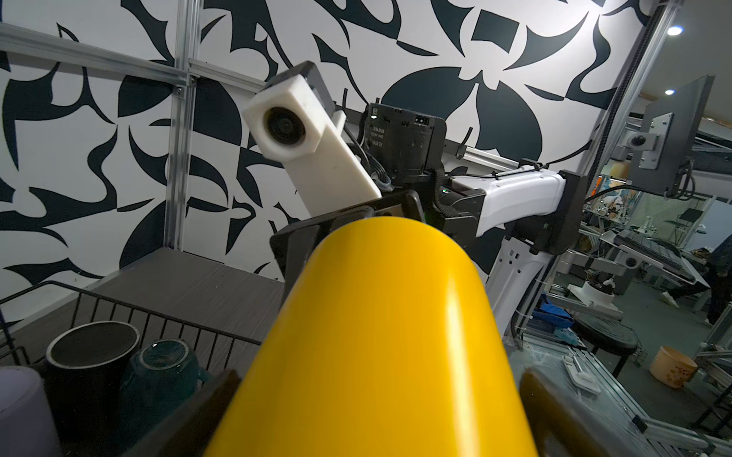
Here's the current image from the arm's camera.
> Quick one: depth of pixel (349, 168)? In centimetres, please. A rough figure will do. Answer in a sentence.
Pixel (349, 168) appears at a camera distance of 17 cm.
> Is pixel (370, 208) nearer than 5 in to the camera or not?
no
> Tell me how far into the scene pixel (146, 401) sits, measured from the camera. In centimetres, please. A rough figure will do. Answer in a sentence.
Relative to the camera, pixel (146, 401) sits at a depth of 32 cm.
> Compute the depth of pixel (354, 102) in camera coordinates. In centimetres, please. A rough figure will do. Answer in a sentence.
Measured from the camera, pixel (354, 102) is 75 cm away.
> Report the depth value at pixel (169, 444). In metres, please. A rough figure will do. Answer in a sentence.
Pixel (169, 444) appears at a camera distance of 0.07 m.
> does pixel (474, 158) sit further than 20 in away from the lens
yes
